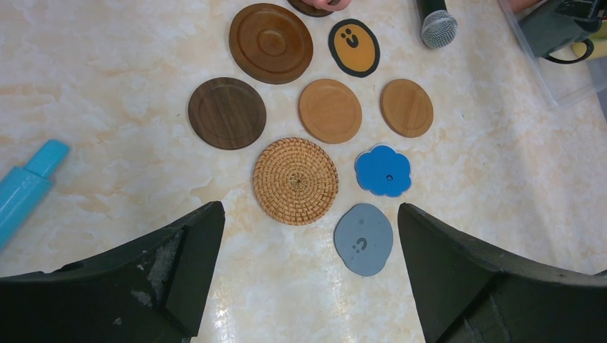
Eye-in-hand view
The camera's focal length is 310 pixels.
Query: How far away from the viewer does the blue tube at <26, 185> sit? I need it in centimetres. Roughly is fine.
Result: It's 27 centimetres away.
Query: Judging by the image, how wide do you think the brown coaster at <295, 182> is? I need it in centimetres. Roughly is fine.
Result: That'd be about 11 centimetres.
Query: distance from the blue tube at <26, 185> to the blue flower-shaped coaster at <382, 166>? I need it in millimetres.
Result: About 383 millimetres.
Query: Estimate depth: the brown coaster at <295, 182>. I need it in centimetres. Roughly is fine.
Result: Close to 38 centimetres.
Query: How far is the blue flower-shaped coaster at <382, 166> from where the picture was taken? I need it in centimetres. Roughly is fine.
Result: Around 42 centimetres.
